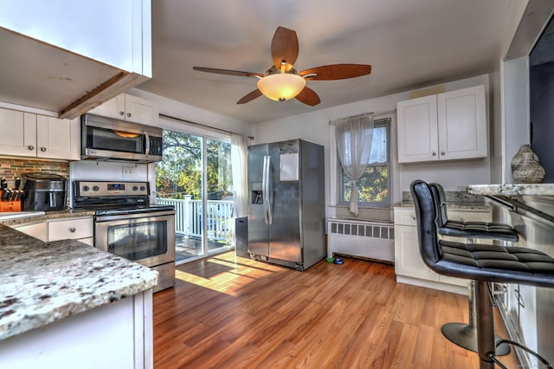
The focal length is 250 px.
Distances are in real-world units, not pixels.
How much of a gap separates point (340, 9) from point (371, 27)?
357mm

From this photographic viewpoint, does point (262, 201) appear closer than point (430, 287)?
No

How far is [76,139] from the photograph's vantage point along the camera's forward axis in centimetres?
241

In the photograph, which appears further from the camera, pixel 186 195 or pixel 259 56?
pixel 186 195

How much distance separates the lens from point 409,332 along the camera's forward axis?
1884 millimetres

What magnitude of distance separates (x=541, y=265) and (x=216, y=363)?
5.59 ft

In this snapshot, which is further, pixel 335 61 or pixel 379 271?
pixel 379 271

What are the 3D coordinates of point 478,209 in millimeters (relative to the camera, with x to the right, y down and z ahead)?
(1931, 237, 2424)

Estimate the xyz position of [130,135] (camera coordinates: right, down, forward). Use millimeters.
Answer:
(-1553, -518, 2674)

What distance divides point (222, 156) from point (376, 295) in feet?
9.99

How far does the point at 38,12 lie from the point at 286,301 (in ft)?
8.06

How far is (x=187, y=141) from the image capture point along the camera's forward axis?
12.2ft

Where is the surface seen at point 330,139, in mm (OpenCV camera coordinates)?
(818, -685, 3879)

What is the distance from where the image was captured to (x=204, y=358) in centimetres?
163

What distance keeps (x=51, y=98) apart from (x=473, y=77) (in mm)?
3746

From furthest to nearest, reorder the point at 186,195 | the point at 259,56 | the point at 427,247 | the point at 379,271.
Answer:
1. the point at 186,195
2. the point at 379,271
3. the point at 259,56
4. the point at 427,247

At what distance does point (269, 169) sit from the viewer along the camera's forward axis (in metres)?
3.53

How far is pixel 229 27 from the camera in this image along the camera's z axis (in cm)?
195

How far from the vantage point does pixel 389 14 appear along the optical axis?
1.84 meters

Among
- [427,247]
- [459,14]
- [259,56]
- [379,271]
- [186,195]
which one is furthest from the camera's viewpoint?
[186,195]

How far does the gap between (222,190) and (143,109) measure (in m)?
1.81

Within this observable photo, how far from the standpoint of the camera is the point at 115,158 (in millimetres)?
2570

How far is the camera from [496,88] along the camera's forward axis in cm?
252
